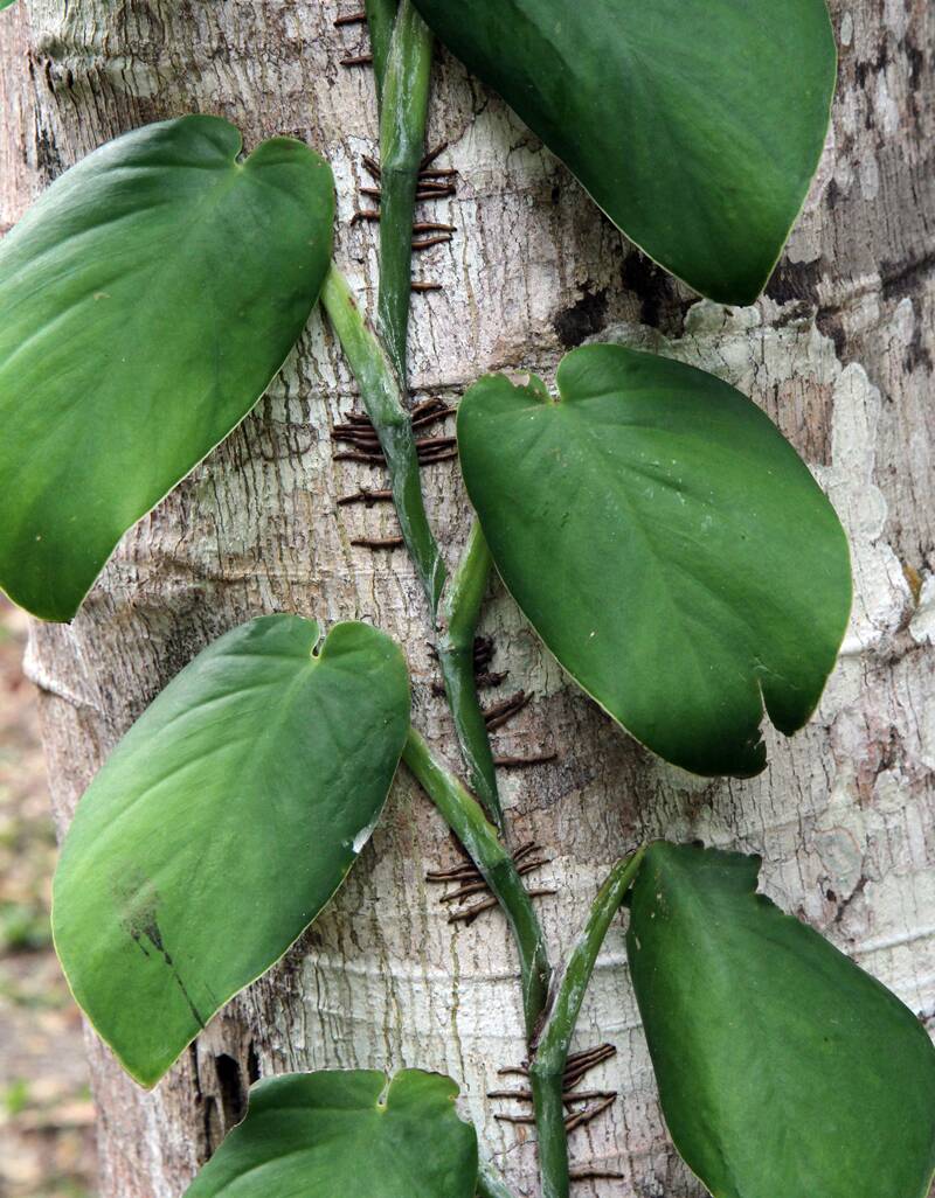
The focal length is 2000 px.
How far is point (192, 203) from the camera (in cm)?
51.1
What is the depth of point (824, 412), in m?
0.55
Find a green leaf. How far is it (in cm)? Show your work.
Position in the image: (226, 828)
Opposite edges: (96, 1025), (355, 627)
Apparent size = √((355 - 96)² + (1025 - 627)²) = 475 px
True size ≈ 12.0 cm
Depth = focal length · true size / apparent size = 2000 · 12.0 / 475 = 50.5 cm
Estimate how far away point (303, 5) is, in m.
0.52
